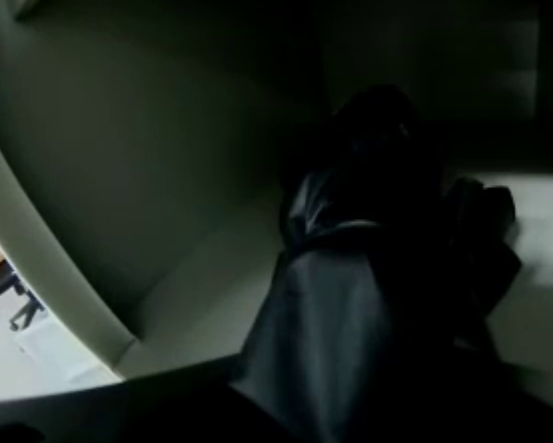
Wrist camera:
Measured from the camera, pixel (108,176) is 189 mm away.
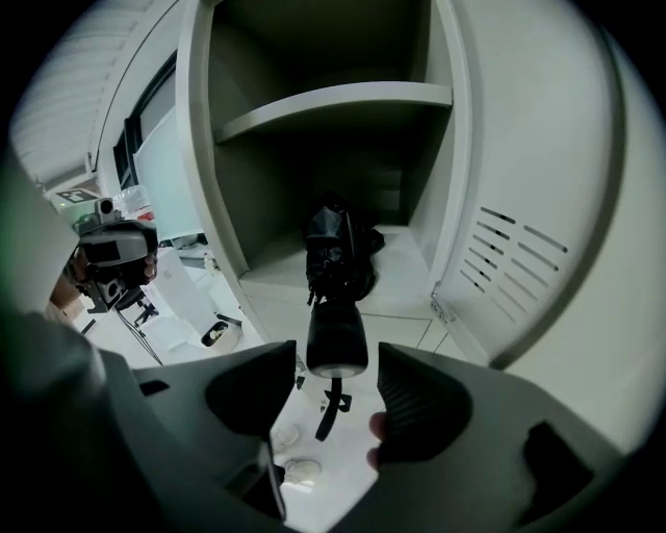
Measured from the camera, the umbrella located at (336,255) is 118 mm away.
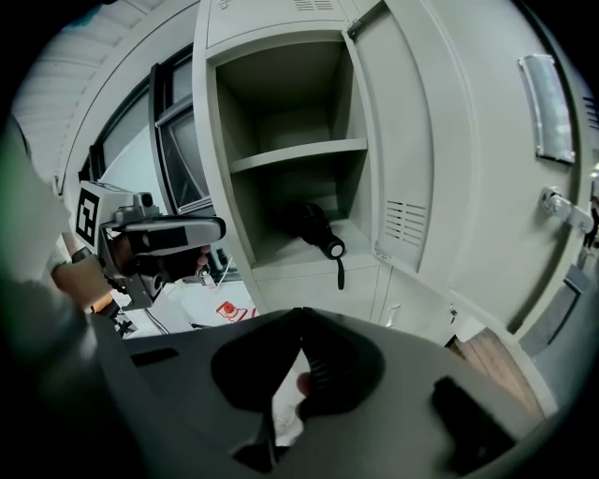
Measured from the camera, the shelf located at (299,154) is 237 mm away.
